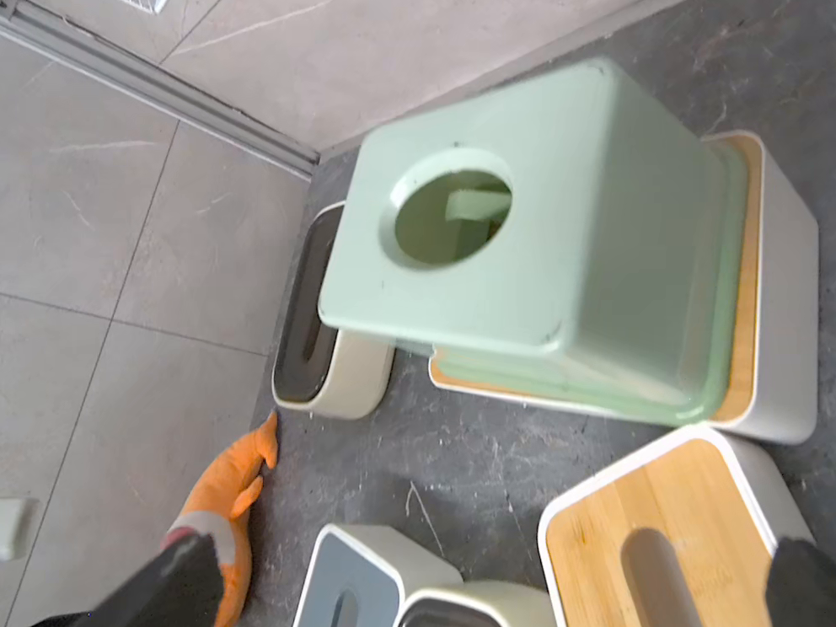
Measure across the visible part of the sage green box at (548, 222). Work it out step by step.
True size ≈ 19.9 cm
Opposite edges: (352, 179), (737, 265)
Size in the image = √((737 - 352)² + (265 - 179)²) = 394 px
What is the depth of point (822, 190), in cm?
33.2
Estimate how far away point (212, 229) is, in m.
0.790
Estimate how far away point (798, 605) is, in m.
0.087
